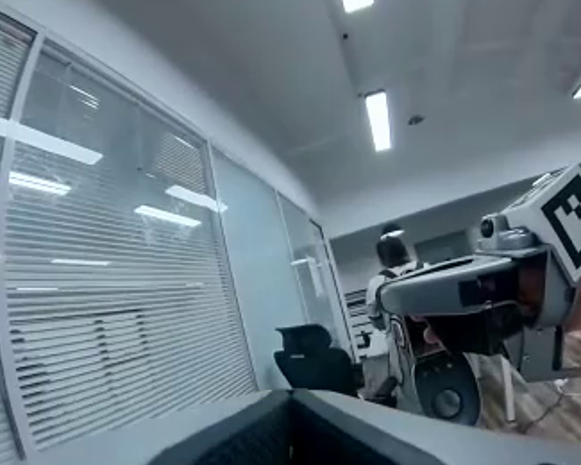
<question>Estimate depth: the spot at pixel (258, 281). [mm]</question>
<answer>1680 mm</answer>
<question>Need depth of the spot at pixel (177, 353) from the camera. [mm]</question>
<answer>917 mm</answer>
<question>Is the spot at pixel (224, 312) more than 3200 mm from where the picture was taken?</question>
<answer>no</answer>
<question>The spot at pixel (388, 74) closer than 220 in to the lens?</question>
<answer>yes</answer>
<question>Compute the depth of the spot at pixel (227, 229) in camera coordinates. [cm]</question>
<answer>155 cm</answer>
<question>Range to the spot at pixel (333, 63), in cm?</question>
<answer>254 cm</answer>
